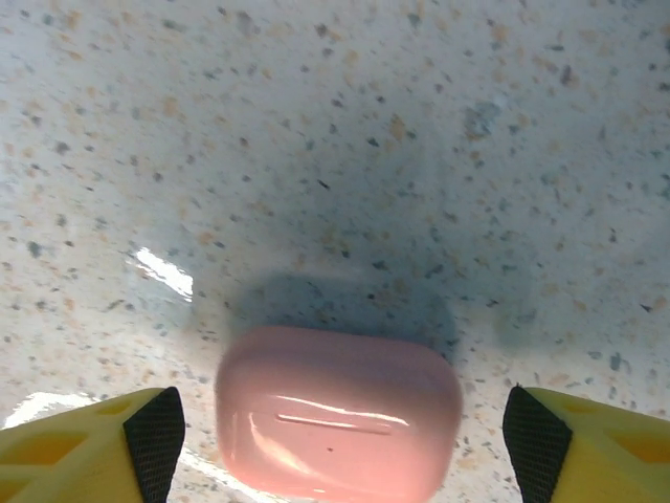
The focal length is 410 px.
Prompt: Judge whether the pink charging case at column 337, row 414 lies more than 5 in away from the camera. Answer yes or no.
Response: no

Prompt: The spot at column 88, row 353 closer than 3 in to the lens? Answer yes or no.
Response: no

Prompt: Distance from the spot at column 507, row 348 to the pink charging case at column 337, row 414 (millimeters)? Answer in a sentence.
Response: The actual distance between the pink charging case at column 337, row 414 and the spot at column 507, row 348 is close to 48 mm.

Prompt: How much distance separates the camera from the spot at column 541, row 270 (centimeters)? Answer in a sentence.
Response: The distance between the lens and the spot at column 541, row 270 is 10.1 cm.

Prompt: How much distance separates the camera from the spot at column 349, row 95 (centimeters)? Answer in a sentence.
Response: Relative to the camera, the spot at column 349, row 95 sits at a depth of 9.2 cm.

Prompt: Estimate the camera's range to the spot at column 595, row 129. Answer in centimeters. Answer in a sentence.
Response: The estimated depth of the spot at column 595, row 129 from the camera is 9.1 cm.

